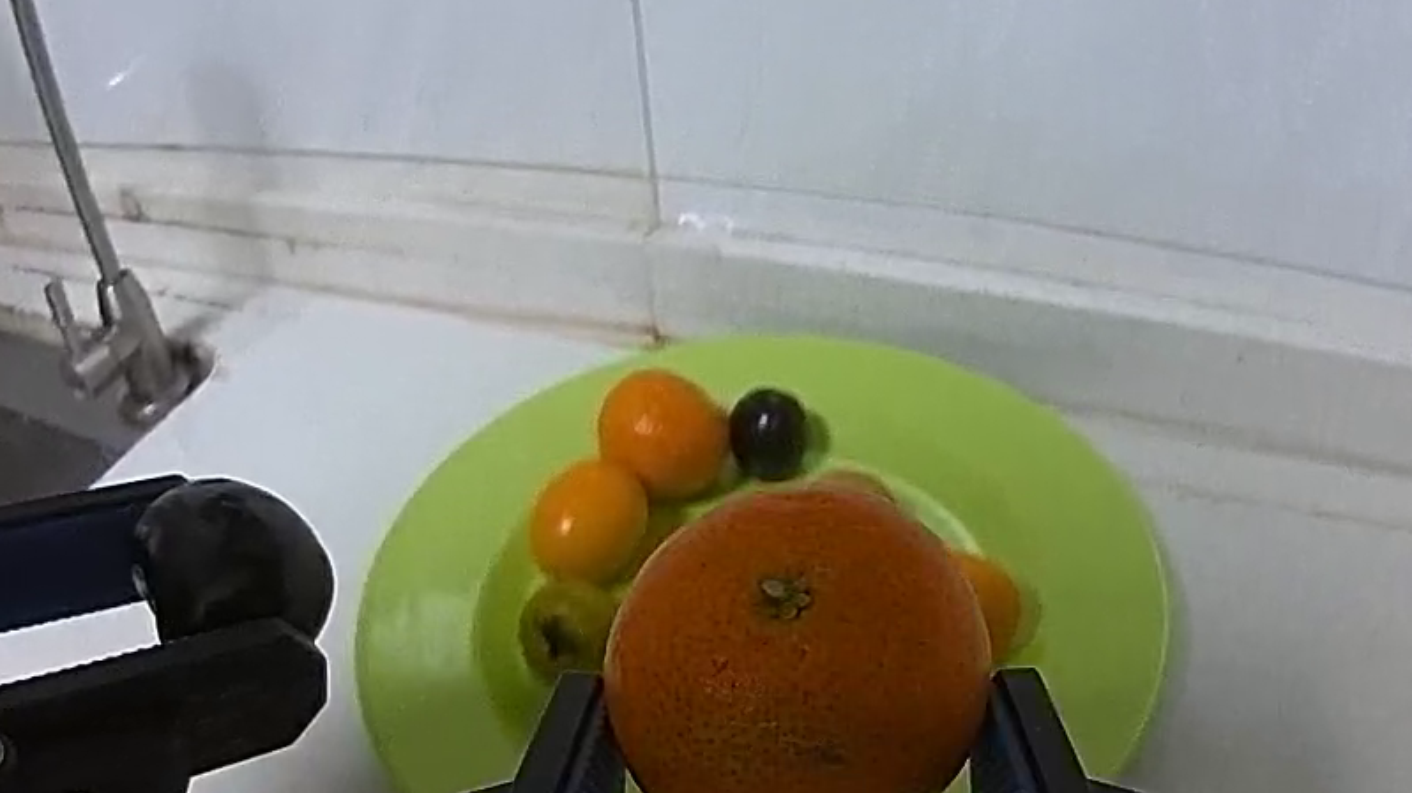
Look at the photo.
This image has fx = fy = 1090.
[request] If a photographer sorted just the small orange near column 658, row 422 and the biggest orange near column 796, row 661 into near and far layers, would the small orange near column 658, row 422 go in the foreground or the background? Return JSON.
[reply] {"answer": "the background"}
[request] In a nearest-first ordering of the small orange near column 658, row 422 and the biggest orange near column 796, row 661 by distance from the camera, would placing the biggest orange near column 796, row 661 first be wrong or correct? Return JSON.
[reply] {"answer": "correct"}
